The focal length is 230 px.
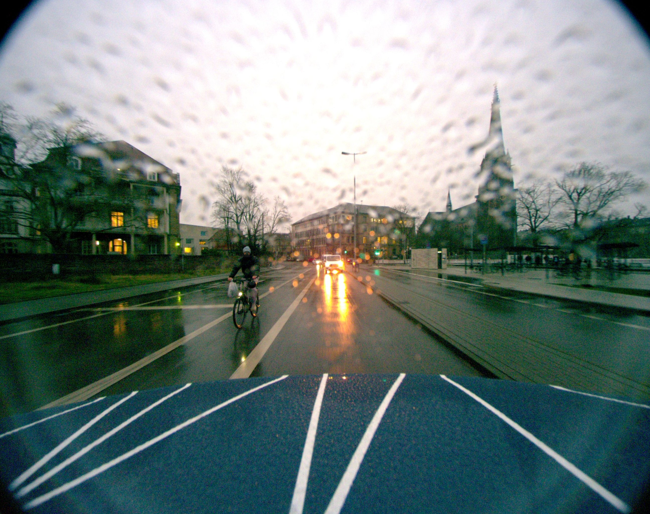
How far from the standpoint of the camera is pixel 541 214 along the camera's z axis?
186ft

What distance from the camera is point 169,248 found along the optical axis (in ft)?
139

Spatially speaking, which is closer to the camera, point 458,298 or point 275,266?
point 458,298

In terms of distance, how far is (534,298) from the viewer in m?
9.28

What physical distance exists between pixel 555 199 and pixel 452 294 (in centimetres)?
5891

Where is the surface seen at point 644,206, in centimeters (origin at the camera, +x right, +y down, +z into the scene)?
(5777, -968, 4146)

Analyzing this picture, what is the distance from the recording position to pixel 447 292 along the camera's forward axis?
10.6 meters

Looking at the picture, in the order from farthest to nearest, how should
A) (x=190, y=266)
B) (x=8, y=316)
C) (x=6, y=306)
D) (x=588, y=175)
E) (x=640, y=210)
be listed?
1. (x=588, y=175)
2. (x=640, y=210)
3. (x=190, y=266)
4. (x=6, y=306)
5. (x=8, y=316)

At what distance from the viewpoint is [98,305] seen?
9025mm

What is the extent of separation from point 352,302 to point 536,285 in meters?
12.5

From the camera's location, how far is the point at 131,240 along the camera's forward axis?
39.4 meters

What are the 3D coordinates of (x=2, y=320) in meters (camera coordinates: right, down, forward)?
(-9.70, 1.82, 6.83)

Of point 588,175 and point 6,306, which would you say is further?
point 588,175

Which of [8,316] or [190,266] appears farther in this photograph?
[190,266]

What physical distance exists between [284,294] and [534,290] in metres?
12.1

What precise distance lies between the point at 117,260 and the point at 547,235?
84720 mm

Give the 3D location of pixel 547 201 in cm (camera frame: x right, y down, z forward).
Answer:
(5132, -1347, 5303)

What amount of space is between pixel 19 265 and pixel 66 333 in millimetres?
32275

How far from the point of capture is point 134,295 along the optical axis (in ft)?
36.9

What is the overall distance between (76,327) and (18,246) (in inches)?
2742

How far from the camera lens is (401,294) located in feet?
30.2

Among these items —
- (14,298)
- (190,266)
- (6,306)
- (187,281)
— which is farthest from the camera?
(190,266)

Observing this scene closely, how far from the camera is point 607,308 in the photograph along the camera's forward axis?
710 cm
